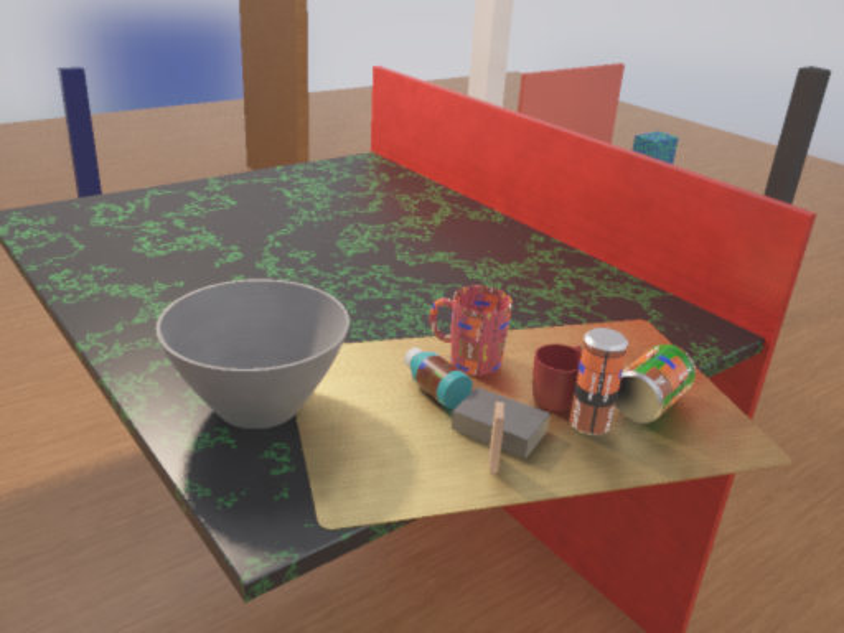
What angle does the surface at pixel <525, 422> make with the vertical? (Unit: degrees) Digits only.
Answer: 90
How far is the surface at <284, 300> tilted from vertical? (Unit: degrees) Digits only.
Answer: 20
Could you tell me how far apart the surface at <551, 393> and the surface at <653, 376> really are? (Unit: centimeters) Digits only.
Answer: 13.3
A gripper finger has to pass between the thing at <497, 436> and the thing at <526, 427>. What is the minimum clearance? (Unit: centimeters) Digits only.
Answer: 1.5
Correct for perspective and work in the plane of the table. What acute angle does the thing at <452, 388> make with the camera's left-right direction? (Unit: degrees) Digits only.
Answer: 54
